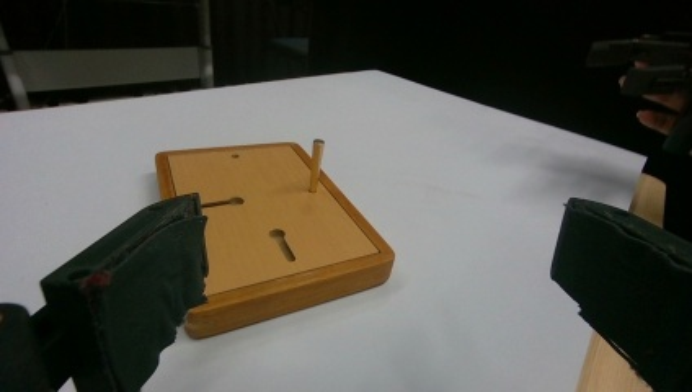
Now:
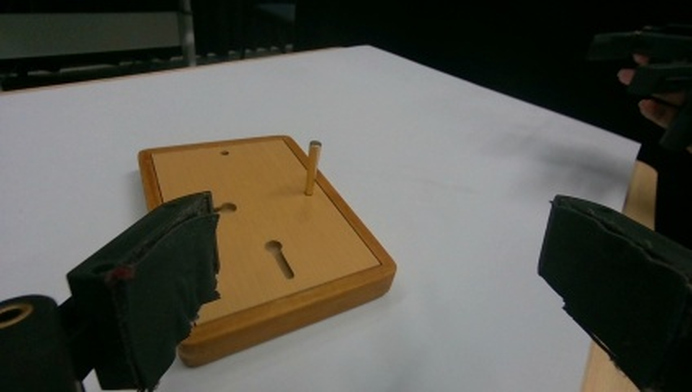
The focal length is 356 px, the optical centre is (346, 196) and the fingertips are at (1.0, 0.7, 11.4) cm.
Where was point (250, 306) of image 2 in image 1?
[252, 283]
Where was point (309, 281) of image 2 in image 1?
[309, 264]
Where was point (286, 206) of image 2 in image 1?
[290, 201]
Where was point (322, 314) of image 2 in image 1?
[322, 297]
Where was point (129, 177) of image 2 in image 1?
[147, 176]
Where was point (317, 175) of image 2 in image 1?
[320, 174]
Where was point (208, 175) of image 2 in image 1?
[218, 174]
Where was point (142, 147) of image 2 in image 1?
[159, 150]
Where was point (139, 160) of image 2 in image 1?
[156, 161]
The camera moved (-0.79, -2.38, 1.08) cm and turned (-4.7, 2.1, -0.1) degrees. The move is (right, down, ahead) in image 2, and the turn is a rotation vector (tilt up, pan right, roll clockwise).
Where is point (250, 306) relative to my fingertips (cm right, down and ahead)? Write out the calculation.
Match in image 1: (252, 283)
Lens distortion: small
Corrected for the turn = (252, 283) rotated by (4.7, -2.1, 0.1) degrees = (239, 253)
Parallax in y = 253 - 306 = -53 px
Pixels from centre = 253 - 196 = 57 px
Depth = (focal length × move down - pixels from centre × move ahead) / parallax = (356 × (-2.38) - 57 × 1.08) / (-53) = (-847.28 - 61.56) / (-53) = -908.84 / (-53) = 17.1 cm
Right of the camera = (x - centre x) × depth / focal length = (250 - 346) × 17.1 / 356 = -4.6 cm
Down from the camera = (y - centre y) × depth / focal length = (306 - 196) × 17.1 / 356 = 5.3 cm
From the fingertips = (right, down, depth) - fingertips = (-4.6, 5.3, 17.1) - (1.0, 0.7, 11.4) = (-5.6, 4.6, 5.7) cm
Between the fingers? no
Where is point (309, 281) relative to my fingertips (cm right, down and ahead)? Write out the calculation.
Match in image 1: (309, 264)
Lens distortion: small
Corrected for the turn = (309, 264) rotated by (4.7, -2.1, 0.1) degrees = (296, 234)
Parallax in y = 234 - 281 = -47 px
Pixels from centre = 234 - 196 = 38 px
Depth = (focal length × move down - pixels from centre × move ahead) / parallax = (356 × (-2.38) - 38 × 1.08) / (-47) = (-847.28 - 41.04) / (-47) = -888.32 / (-47) = 18.9 cm
Right of the camera = (x - centre x) × depth / focal length = (309 - 346) × 18.9 / 356 = -2.0 cm
Down from the camera = (y - centre y) × depth / focal length = (281 - 196) × 18.9 / 356 = 4.5 cm
From the fingertips = (right, down, depth) - fingertips = (-2.0, 4.5, 18.9) - (1.0, 0.7, 11.4) = (-3.0, 3.8, 7.5) cm
Between the fingers? no
